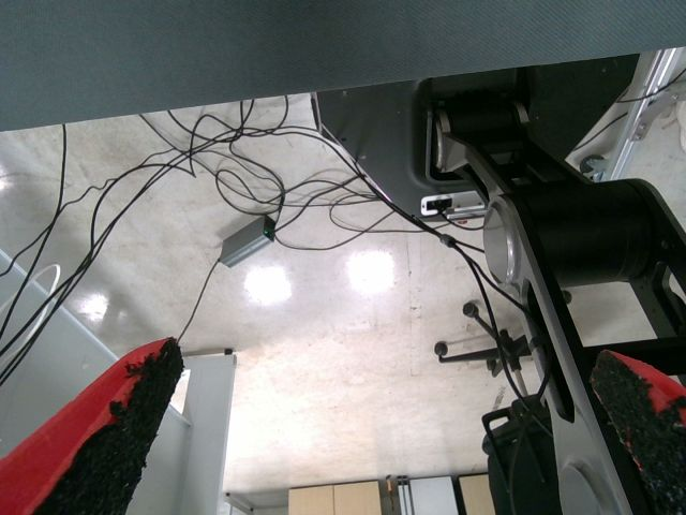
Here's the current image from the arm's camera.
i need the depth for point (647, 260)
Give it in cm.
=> roughly 45.7 cm
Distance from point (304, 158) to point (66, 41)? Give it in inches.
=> roughly 43.5 in
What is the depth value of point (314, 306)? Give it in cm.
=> roughly 178.3 cm
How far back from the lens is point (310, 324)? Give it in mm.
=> roughly 1881 mm
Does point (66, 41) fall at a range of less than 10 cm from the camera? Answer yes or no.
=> no
